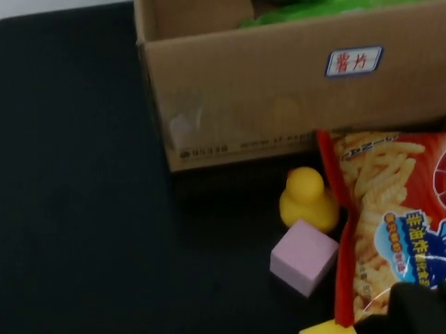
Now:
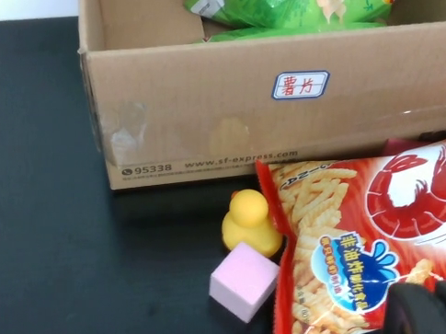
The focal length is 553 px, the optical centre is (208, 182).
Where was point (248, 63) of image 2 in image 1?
[300, 43]
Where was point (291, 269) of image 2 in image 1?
[353, 245]
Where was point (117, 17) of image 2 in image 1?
[167, 0]
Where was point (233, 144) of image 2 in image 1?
[287, 123]
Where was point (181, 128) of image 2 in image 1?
[236, 110]
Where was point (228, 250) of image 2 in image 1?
[286, 227]
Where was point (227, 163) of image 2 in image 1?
[282, 141]
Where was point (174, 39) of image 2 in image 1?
[224, 18]
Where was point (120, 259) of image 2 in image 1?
[182, 239]
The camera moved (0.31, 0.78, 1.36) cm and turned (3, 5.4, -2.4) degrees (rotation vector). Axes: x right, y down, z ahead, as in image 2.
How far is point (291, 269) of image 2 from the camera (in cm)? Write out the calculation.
Match in image 1: (353, 245)
Lens distortion: small
With the camera's turn undone = (353, 245) rotated by (-3, -5.4, 2.4) degrees = (296, 278)
Disparity in y = 278 - 269 = 9 px, too small to triangulate
Depth by eye ≈ 38.8 cm
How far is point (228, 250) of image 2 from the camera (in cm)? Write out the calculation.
Match in image 1: (286, 227)
Lens distortion: small
With the camera's turn undone = (286, 227) rotated by (-3, -5.4, 2.4) degrees = (231, 258)
Disparity in y = 258 - 250 = 8 px, too small to triangulate
Depth by eye ≈ 44.6 cm
